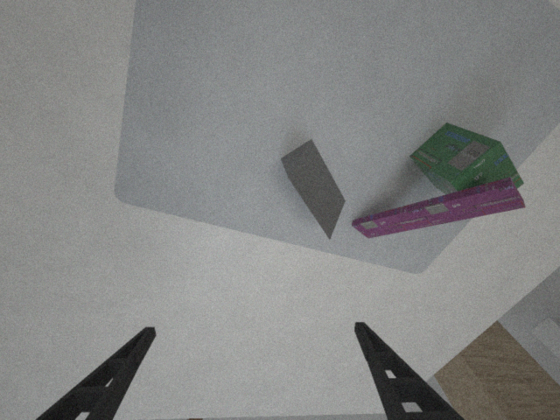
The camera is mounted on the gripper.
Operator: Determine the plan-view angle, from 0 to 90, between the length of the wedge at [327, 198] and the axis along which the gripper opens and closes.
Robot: 59°
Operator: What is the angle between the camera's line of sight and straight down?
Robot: 33°
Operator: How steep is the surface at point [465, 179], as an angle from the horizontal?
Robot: 0°
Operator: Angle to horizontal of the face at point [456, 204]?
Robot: 36°
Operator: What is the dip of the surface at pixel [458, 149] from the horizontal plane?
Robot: 90°
